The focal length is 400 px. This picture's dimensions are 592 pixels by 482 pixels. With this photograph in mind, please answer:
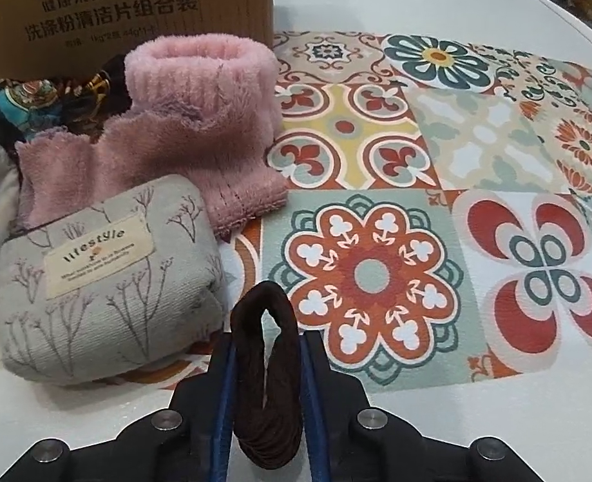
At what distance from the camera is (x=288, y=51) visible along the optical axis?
0.283m

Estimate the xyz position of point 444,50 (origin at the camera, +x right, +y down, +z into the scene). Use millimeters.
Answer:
(129, -160, 294)

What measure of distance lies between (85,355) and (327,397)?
0.083m

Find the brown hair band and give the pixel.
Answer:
[266,376]

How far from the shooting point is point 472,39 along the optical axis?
1.043ft

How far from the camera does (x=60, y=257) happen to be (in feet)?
0.468

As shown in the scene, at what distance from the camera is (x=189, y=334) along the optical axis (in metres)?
0.132

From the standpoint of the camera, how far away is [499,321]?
15.2 cm

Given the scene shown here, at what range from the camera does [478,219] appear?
0.184m

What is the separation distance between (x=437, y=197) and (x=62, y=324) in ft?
0.578

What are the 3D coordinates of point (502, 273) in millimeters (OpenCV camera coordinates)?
(95, 15, 166)

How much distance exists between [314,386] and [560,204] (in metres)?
0.187

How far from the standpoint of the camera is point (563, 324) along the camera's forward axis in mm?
149

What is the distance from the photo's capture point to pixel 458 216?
18.5cm

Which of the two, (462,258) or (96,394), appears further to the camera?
(462,258)

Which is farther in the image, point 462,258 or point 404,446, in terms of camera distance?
point 462,258

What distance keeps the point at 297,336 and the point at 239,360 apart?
18 mm

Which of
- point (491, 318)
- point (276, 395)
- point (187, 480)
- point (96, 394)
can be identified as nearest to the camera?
point (187, 480)
